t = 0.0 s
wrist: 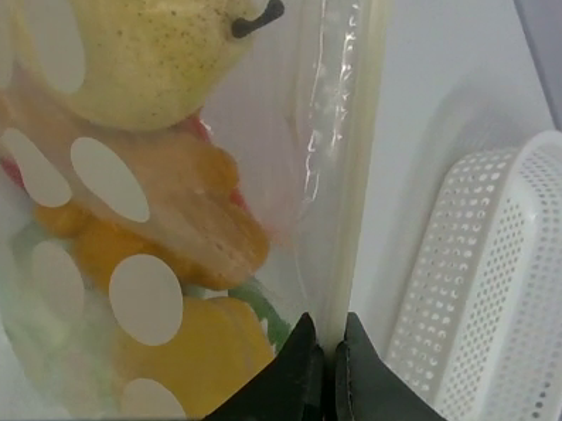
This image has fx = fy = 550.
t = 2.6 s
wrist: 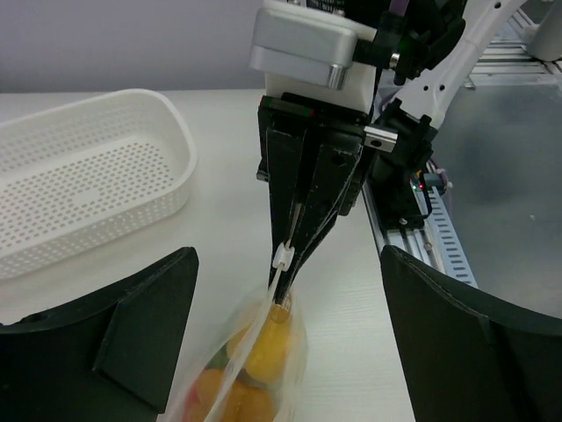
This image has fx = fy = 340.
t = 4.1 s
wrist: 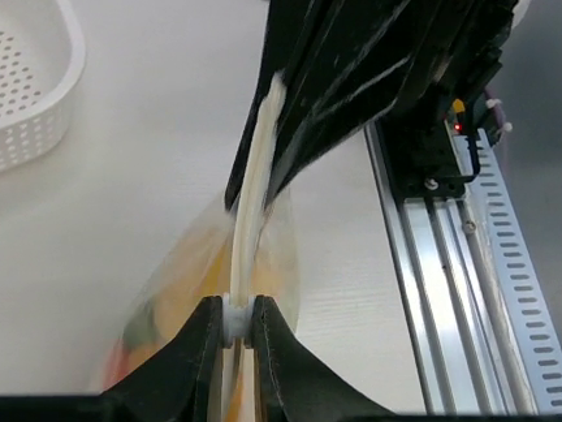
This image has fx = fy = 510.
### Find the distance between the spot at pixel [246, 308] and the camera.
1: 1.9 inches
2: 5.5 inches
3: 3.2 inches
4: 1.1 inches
2

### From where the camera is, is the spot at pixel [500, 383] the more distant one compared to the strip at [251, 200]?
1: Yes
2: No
1

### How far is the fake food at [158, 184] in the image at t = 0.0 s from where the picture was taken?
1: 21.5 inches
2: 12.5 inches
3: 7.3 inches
3

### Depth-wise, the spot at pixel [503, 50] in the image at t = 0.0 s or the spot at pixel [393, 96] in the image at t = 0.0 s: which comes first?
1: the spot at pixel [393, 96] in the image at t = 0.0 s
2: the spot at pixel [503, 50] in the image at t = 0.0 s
1

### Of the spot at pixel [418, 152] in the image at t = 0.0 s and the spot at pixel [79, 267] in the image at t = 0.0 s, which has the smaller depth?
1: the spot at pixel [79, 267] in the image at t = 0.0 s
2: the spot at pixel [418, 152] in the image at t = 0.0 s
1

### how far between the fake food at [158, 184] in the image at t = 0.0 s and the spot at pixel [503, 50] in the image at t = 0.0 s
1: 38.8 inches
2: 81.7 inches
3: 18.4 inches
3

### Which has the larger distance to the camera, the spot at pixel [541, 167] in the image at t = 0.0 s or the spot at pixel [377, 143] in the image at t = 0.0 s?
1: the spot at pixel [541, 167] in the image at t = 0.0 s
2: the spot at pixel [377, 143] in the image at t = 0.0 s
1

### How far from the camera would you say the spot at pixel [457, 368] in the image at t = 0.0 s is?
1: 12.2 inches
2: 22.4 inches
2

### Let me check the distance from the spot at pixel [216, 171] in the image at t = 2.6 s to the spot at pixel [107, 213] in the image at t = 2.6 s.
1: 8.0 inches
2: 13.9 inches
1

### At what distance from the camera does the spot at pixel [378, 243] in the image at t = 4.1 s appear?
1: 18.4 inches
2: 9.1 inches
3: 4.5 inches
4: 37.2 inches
1

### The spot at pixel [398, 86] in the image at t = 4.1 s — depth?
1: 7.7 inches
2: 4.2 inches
1

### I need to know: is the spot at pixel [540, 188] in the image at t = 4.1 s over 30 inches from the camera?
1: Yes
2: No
2

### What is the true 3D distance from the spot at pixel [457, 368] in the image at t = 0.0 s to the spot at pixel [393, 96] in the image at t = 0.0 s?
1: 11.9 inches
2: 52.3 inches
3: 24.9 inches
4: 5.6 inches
1

